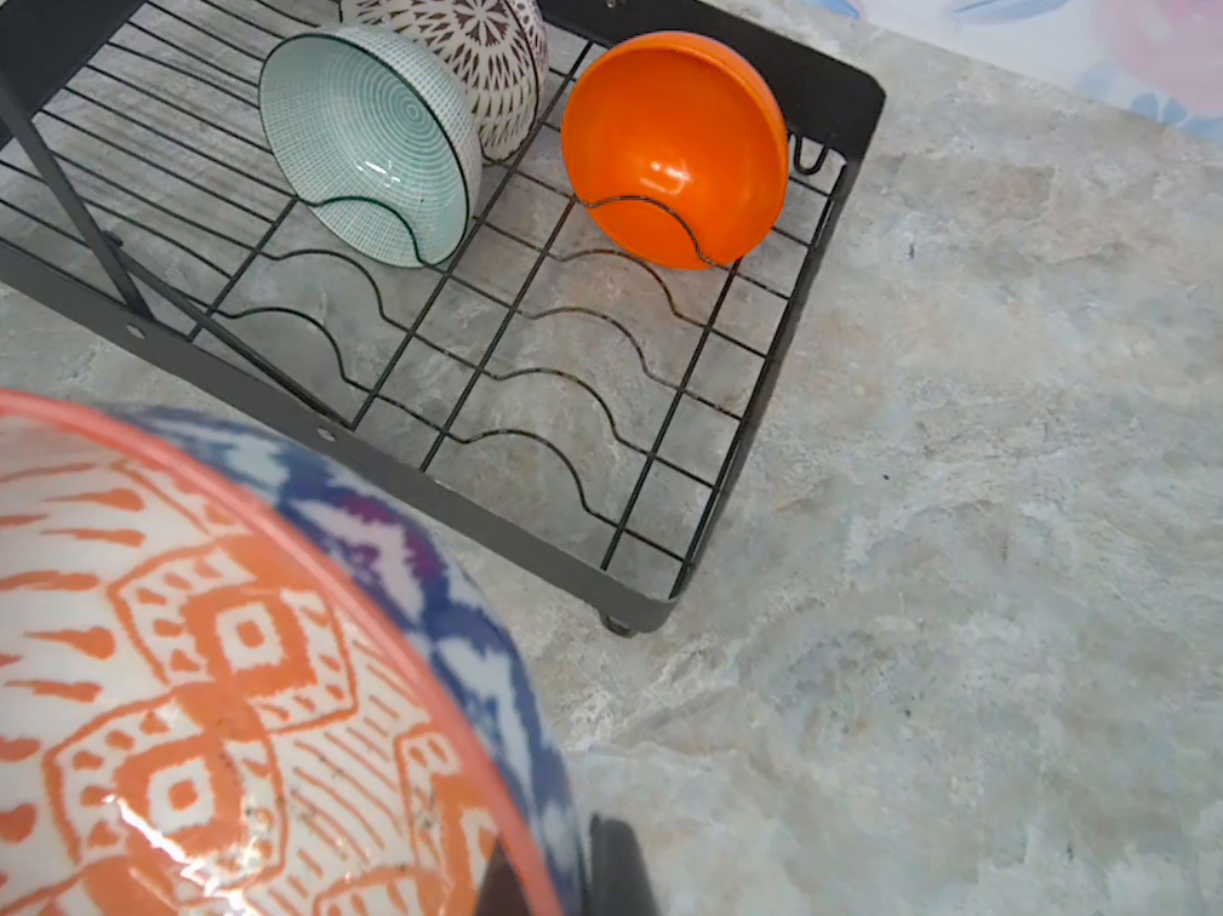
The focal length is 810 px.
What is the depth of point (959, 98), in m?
0.504
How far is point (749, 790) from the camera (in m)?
0.339
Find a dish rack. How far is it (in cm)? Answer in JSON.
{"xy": [543, 384], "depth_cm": 40.4}
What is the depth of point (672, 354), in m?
0.409
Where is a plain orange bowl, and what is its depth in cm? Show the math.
Location: (673, 116)
Opposite edges: (563, 151), (787, 151)
Size in the image = 787 - 563 = 224 px
True size ≈ 11.1 cm
Depth = focal length * true size / size in the image = 810 * 11.1 / 224 = 40.1 cm
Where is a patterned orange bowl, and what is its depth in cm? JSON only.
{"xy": [107, 797], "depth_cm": 13.3}
